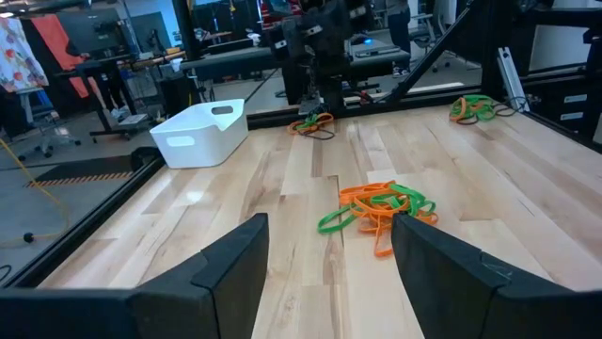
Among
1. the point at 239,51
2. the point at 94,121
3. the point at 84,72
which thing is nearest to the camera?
the point at 239,51

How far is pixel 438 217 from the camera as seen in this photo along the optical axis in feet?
1.163

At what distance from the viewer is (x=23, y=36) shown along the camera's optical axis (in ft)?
10.302

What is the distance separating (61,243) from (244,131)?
15.44 inches

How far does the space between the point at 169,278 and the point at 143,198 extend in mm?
516

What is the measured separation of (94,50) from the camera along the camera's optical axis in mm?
3644

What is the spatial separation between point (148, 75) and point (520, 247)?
541.9 cm

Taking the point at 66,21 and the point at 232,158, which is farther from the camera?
the point at 66,21

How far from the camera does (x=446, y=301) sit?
0.238ft

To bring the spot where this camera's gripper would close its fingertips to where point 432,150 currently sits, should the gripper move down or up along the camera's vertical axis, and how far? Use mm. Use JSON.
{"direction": "up", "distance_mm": 57}

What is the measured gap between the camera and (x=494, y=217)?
33.8 centimetres

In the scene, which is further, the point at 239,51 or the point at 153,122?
the point at 153,122

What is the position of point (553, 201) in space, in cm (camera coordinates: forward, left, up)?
(34.4, -28.6, -3.3)

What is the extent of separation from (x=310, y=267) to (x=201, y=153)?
0.349 meters

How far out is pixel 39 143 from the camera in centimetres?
406.6

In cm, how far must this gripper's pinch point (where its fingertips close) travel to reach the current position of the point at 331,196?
32.2

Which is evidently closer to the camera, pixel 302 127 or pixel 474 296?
pixel 474 296

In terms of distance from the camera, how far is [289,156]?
0.575 metres

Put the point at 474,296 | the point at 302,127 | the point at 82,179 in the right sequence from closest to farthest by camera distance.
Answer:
the point at 474,296, the point at 302,127, the point at 82,179

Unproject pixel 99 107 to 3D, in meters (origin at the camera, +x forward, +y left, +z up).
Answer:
(4.114, 2.785, 0.884)

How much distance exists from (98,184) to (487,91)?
3.255 metres

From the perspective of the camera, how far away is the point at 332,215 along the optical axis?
385 millimetres

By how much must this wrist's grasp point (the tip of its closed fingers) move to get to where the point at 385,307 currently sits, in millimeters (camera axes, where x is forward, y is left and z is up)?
(152, -60, -97)

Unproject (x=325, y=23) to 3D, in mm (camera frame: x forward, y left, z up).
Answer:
(497, -37, 245)

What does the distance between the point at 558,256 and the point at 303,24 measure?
0.470 metres

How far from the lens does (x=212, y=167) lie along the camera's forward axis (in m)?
0.589

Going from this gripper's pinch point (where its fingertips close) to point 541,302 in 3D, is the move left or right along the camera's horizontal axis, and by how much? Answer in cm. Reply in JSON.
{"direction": "right", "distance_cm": 2.7}
